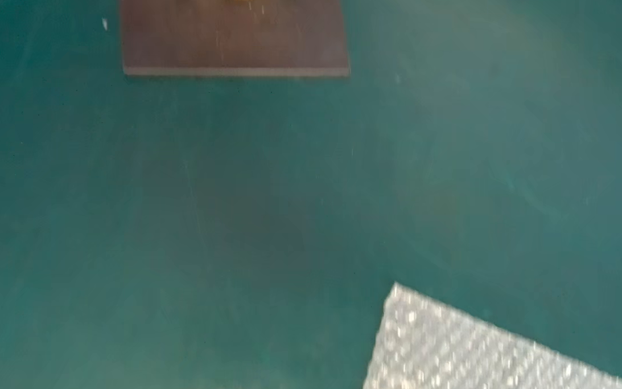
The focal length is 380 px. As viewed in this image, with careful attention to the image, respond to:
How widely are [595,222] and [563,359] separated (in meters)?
0.098

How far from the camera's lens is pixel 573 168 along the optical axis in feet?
0.949

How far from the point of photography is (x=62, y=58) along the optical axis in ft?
0.756

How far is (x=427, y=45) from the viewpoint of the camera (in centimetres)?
28.9

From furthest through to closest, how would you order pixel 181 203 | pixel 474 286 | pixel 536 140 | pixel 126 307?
pixel 536 140, pixel 474 286, pixel 181 203, pixel 126 307

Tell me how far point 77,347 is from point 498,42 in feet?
1.114

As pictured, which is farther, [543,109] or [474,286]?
[543,109]

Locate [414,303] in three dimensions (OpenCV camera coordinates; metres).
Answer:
(0.064, 0.065, 0.235)

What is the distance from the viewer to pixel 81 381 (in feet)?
0.619

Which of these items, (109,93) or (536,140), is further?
(536,140)

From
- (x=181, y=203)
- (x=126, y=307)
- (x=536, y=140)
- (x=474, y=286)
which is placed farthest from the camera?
(x=536, y=140)

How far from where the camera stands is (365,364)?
221 millimetres

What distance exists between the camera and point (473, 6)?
307 millimetres

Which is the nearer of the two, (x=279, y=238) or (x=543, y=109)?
(x=279, y=238)

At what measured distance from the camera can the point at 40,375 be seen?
7.32 inches

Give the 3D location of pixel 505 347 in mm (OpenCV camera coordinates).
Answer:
(125, 93, 241)

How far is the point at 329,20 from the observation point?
27.4 centimetres

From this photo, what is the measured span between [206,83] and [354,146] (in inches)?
3.97

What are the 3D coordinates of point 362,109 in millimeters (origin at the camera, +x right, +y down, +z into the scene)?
(34, -52, 264)

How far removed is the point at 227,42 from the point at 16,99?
125 mm

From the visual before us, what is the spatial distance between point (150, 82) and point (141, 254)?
0.324 feet

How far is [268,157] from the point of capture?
0.242 metres

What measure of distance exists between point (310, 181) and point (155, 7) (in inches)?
5.55
